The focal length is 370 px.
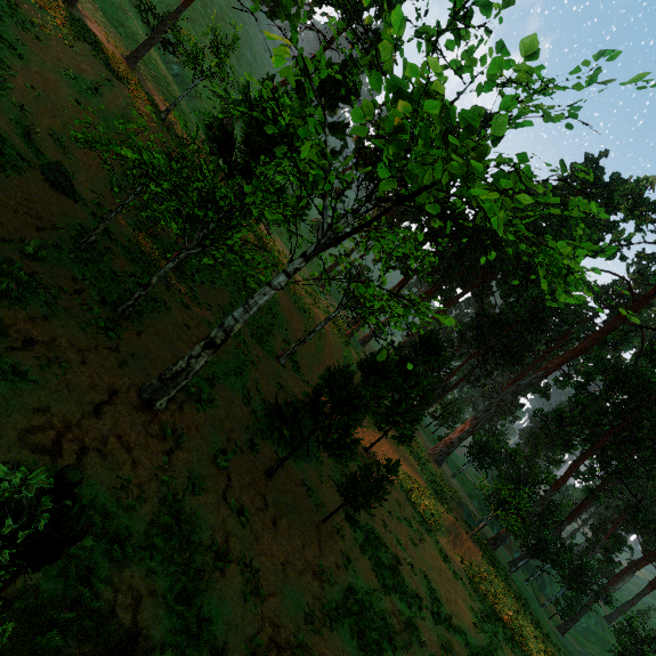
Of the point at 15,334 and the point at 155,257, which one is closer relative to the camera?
the point at 15,334

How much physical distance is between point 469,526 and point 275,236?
118 feet

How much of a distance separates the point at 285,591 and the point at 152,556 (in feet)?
13.7

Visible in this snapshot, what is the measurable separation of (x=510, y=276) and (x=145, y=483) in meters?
42.0

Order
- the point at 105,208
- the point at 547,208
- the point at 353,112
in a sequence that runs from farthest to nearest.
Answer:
the point at 547,208 → the point at 105,208 → the point at 353,112

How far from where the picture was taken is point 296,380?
24467 mm

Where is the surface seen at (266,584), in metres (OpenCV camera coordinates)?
(-1.57, 6.63, 9.59)

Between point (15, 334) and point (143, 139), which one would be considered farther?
point (143, 139)

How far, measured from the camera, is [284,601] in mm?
9650

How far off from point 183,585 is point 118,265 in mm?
11945

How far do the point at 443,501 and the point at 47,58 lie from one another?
3723cm

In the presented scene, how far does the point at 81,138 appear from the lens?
12.1 metres

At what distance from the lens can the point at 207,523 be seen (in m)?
9.42

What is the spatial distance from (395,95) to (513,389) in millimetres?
36760

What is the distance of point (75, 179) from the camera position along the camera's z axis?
18.5m

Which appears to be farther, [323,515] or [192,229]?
[192,229]

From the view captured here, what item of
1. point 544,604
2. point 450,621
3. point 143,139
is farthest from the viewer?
point 544,604

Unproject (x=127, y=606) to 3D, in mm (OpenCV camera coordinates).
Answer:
(-3496, 4863, 6582)

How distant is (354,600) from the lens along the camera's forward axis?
1144 centimetres

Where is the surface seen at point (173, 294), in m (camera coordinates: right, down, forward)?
(-7.31, -1.60, 17.69)

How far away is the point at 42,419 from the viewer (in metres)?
7.34

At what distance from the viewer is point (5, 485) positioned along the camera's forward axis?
7.99 ft

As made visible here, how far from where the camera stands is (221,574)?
870cm
